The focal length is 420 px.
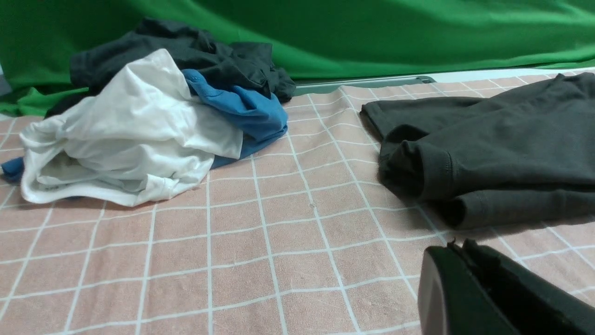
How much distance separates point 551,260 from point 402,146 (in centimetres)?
15.3

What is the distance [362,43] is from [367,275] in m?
0.423

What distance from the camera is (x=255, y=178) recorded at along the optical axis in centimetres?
42.8

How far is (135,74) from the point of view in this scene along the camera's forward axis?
39.5cm

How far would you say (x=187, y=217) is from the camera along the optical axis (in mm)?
379

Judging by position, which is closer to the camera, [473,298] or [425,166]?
[473,298]

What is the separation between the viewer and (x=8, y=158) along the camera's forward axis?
468 mm

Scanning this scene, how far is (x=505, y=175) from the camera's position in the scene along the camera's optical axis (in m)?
0.346

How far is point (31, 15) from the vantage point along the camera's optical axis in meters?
0.563

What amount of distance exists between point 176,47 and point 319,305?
0.331 m

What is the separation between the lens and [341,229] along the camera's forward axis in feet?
1.184

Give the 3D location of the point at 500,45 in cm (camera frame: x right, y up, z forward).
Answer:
(32.2, 20.3, 67.5)

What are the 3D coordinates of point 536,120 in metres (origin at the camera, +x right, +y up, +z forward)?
(0.263, 0.058, 0.468)

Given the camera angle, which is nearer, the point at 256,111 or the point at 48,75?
the point at 256,111

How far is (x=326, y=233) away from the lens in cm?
35.6

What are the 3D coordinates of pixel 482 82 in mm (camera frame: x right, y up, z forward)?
(277, 137, 639)

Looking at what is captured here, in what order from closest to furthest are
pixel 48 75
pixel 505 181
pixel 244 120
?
pixel 505 181
pixel 244 120
pixel 48 75

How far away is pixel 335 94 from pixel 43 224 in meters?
0.390

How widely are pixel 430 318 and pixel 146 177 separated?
1.103 ft

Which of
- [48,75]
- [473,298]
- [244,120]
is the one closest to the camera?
[473,298]

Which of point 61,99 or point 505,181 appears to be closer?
point 505,181

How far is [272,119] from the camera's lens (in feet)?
1.490

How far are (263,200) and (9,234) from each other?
0.220m
